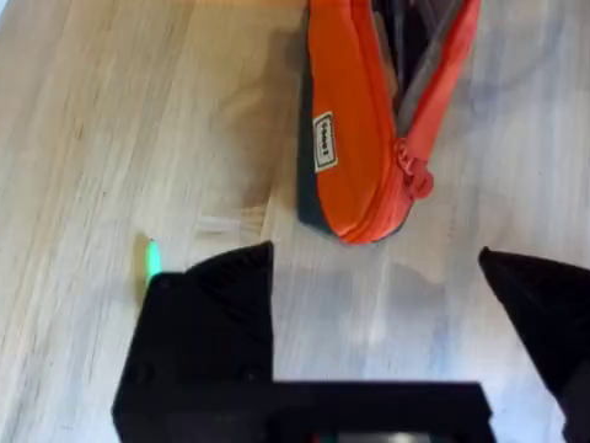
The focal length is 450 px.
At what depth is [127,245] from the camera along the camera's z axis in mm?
320

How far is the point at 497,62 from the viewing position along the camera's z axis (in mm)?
377

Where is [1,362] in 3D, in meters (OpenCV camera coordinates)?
(-0.202, 0.097, 0.299)

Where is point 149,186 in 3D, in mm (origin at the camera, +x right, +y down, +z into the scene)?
(-109, -26, 329)

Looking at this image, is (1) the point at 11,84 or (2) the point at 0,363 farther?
(1) the point at 11,84

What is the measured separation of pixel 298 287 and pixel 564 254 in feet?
0.682

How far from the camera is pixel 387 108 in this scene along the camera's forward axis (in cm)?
26.7

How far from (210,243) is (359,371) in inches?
5.54

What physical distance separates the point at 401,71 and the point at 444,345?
196mm

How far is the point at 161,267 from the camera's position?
12.56 inches

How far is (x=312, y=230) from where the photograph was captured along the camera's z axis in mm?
335

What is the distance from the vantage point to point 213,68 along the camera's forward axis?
13.84 inches

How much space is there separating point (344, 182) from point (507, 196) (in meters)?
0.149

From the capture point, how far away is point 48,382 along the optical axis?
29.9 centimetres

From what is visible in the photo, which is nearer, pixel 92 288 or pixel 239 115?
pixel 92 288

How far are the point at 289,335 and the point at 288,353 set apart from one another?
0.042 feet

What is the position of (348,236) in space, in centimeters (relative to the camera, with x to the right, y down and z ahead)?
(3.6, 1.0, 30.2)

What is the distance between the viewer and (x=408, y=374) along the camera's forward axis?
0.323m

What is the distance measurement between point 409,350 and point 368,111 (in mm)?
173

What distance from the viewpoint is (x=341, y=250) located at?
0.335 metres

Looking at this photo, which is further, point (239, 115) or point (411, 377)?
point (239, 115)
